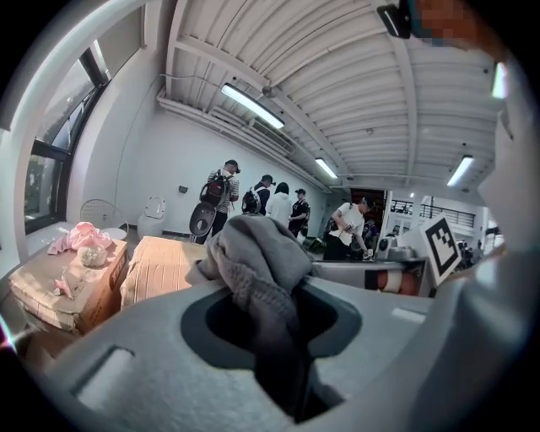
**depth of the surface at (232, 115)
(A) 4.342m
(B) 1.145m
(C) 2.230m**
(C)

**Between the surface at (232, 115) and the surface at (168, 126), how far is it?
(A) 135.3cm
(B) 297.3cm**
(A)

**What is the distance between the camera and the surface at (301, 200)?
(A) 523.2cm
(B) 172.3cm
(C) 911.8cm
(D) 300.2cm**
(D)

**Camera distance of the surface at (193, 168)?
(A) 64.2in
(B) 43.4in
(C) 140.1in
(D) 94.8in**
(D)

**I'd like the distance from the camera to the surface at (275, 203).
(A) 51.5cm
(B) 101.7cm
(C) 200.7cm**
(C)

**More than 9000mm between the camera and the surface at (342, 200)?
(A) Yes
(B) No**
(B)

